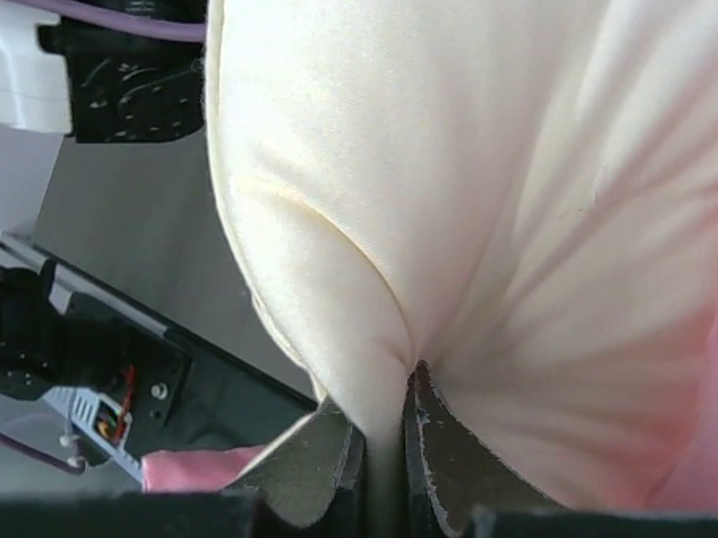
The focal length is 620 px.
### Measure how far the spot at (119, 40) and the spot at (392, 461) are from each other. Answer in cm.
My estimate is 24.3 centimetres.

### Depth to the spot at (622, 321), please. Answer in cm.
19.5 centimetres or so.

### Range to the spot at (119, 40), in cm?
Estimated at 27.2 centimetres.

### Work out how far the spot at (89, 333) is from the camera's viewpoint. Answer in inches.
Roughly 21.8 inches from the viewpoint.

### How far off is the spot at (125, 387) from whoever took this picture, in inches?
It's roughly 22.2 inches from the lens.

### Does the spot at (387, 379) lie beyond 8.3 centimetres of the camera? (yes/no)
Yes.

